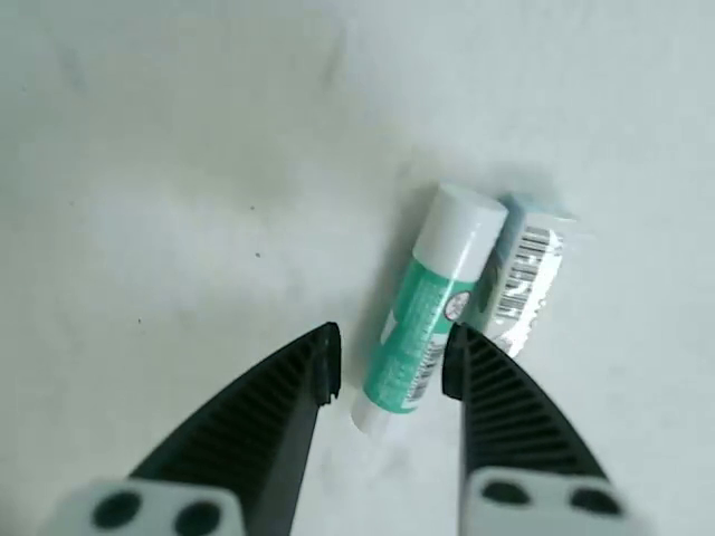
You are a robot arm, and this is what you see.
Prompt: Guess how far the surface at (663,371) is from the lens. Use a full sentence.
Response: From where the picture was taken, the surface at (663,371) is about 0.177 m away.

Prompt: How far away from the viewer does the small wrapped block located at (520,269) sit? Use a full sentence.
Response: The z-distance from the camera to the small wrapped block located at (520,269) is 0.151 m.

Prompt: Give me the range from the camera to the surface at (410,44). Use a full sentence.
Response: The camera is separated from the surface at (410,44) by 0.141 m.

